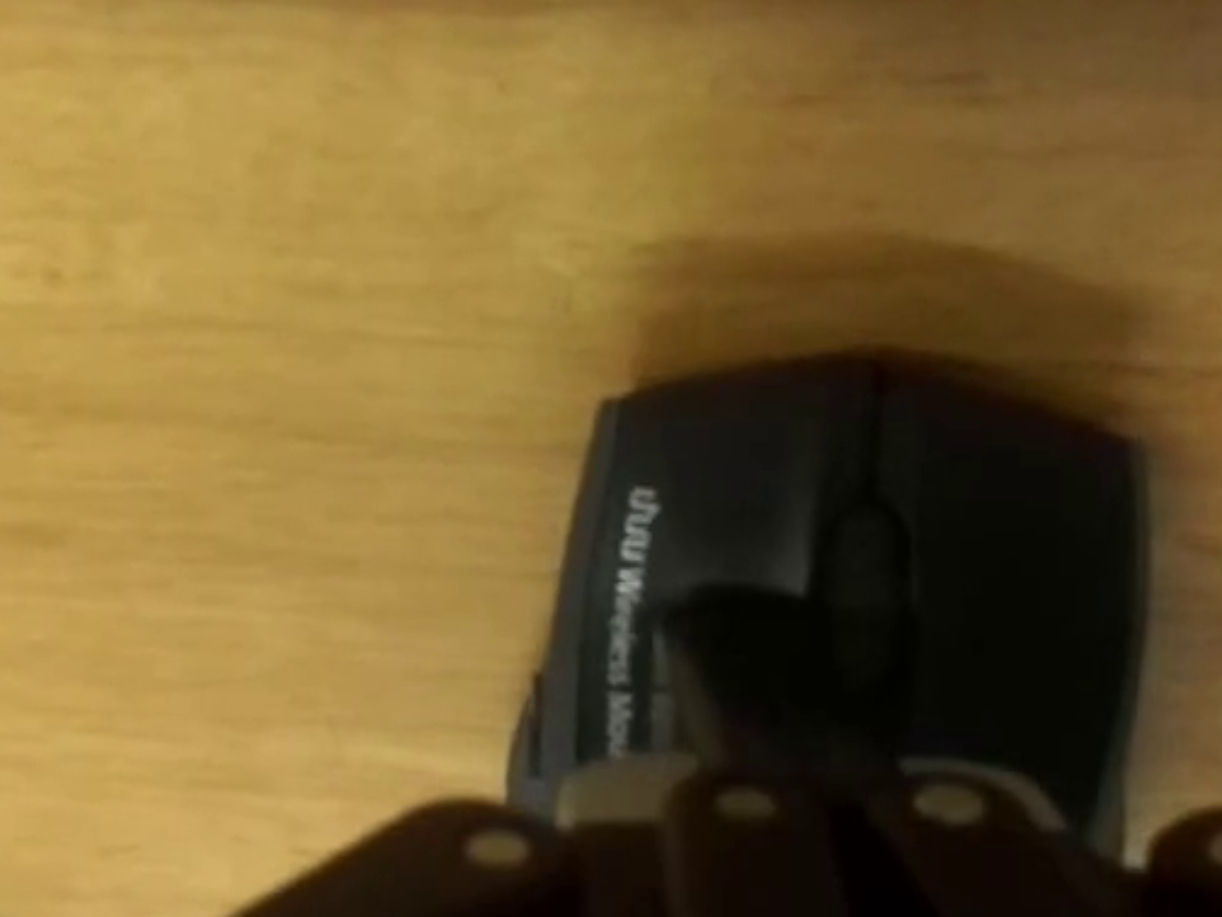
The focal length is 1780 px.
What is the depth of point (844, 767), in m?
0.137
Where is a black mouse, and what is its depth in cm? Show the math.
Location: (1026, 593)
Endpoints: (558, 571), (1148, 614)
Span in the image = √((1148 - 558)² + (614 - 571)²) = 592 px
True span ≈ 5.6 cm
Distance from the camera = focal length · true span / span in the image = 1780 · 5.6 / 592 = 16.8 cm
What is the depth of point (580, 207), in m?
0.178
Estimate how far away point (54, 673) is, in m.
0.228
